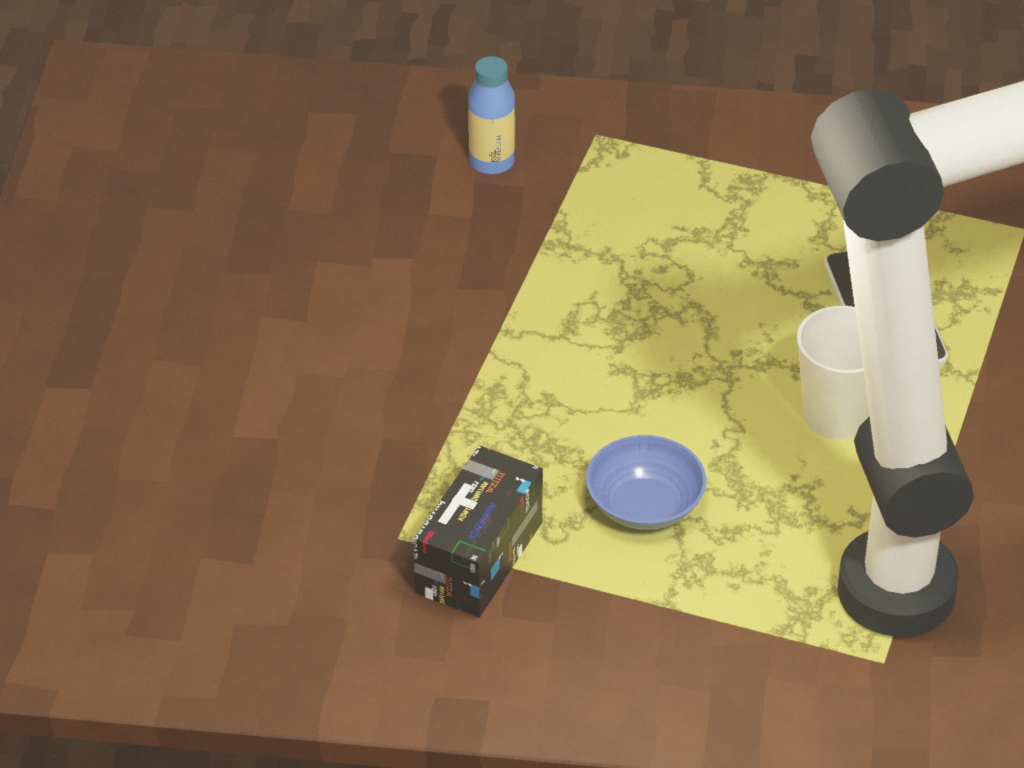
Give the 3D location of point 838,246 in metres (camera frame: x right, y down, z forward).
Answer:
(0.305, -0.129, 2.825)

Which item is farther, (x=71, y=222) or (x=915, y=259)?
(x=71, y=222)

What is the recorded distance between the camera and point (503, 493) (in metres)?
2.510

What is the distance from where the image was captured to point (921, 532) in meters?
2.409

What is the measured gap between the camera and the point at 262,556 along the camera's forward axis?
8.384ft

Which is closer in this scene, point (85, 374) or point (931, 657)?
point (931, 657)

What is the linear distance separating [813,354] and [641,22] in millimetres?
1548

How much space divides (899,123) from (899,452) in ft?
1.047

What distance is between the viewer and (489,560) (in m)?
2.480

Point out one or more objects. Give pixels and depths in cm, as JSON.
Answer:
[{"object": "cup", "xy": [832, 373], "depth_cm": 257.8}, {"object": "bottle", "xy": [491, 118], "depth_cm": 284.8}]

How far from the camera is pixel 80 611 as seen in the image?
8.244 feet

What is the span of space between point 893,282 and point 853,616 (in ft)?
1.270

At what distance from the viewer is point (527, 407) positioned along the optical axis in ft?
8.786

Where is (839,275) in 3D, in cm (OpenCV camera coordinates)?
(30.2, -10.0, 278.5)

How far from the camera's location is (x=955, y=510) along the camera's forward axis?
7.869 feet

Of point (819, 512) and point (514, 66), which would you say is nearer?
point (819, 512)

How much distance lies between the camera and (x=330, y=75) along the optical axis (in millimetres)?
3002

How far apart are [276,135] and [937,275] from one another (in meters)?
0.654
